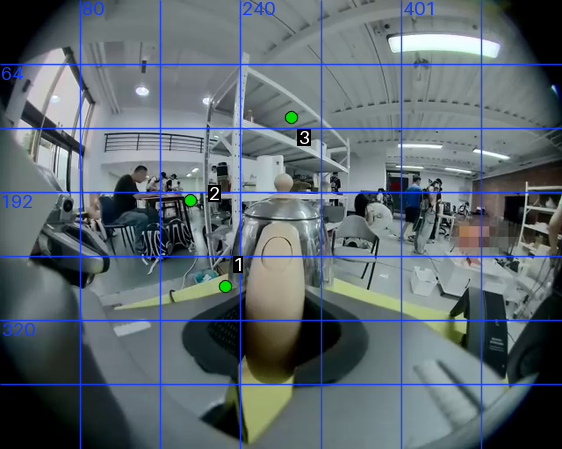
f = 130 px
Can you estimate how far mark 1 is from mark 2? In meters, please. 6.563
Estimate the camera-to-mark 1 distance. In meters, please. 0.362
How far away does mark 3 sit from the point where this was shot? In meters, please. 1.218
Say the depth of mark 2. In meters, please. 5.505
